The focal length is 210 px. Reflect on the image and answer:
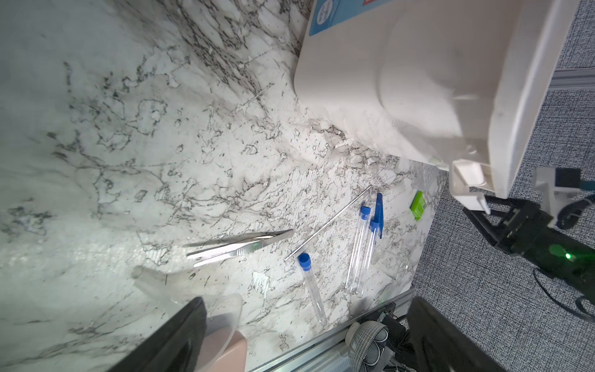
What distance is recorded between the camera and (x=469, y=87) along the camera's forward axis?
9.4 cm

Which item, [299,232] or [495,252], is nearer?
[299,232]

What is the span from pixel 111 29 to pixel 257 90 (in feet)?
0.310

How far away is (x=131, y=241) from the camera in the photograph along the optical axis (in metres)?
0.149

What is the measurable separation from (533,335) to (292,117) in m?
0.878

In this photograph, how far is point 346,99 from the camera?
161 millimetres

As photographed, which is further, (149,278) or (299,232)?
(299,232)

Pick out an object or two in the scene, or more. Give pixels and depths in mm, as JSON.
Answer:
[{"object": "metal tweezers", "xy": [241, 244], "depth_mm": 213}]

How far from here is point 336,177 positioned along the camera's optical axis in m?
0.293

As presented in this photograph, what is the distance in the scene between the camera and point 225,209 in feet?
0.631

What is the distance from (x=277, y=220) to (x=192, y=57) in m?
0.159

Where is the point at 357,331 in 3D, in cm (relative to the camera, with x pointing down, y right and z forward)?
(27.3, 10.7, 43.3)

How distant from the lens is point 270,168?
21.5 cm

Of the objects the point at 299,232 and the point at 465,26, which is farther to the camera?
the point at 299,232

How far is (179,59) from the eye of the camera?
142 millimetres

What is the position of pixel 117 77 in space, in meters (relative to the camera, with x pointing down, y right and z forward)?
(-0.064, -0.113, 0.124)

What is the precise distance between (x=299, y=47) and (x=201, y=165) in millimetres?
140

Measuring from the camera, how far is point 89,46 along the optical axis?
114 millimetres
